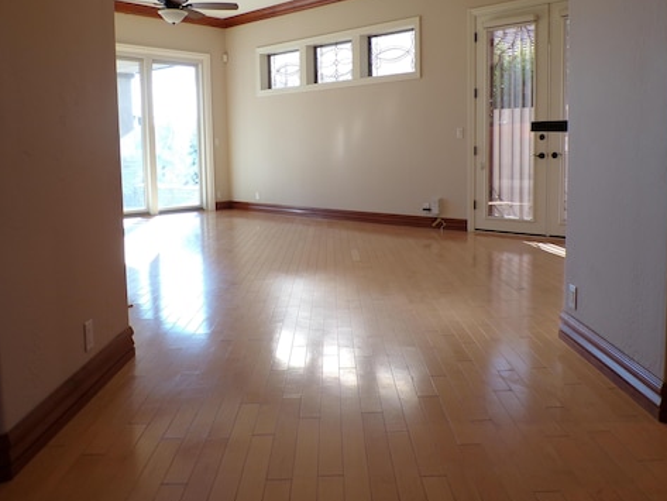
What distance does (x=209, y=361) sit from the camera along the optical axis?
9.81ft

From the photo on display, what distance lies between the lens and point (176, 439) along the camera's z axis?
217cm

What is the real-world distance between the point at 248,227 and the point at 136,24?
386 cm

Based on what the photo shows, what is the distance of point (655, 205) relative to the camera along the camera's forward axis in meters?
2.18

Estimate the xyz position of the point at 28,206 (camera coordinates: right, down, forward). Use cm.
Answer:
(-102, -15, 205)

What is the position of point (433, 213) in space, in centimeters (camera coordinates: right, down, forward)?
(131, -48, 768)

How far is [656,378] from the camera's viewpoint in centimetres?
221

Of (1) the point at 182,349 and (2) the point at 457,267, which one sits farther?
(2) the point at 457,267

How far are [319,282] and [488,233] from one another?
3.16 meters

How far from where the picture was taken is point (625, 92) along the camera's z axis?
237 centimetres

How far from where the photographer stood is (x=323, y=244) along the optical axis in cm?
668

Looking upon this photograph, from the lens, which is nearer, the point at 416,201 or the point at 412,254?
the point at 412,254

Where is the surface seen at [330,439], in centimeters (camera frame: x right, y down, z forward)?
(-1, 67, 215)

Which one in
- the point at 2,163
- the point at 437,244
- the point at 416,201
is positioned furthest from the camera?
the point at 416,201

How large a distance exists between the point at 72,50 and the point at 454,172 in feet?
18.4

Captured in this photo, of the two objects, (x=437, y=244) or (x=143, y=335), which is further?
(x=437, y=244)

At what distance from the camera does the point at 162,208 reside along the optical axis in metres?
10.0

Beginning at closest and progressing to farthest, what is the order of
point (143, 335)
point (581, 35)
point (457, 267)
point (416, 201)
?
point (581, 35) → point (143, 335) → point (457, 267) → point (416, 201)

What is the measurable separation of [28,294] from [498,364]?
201 cm

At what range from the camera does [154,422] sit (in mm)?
2310

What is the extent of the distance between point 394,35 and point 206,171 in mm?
4153

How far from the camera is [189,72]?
10.1m

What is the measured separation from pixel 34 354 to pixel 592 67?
8.52ft
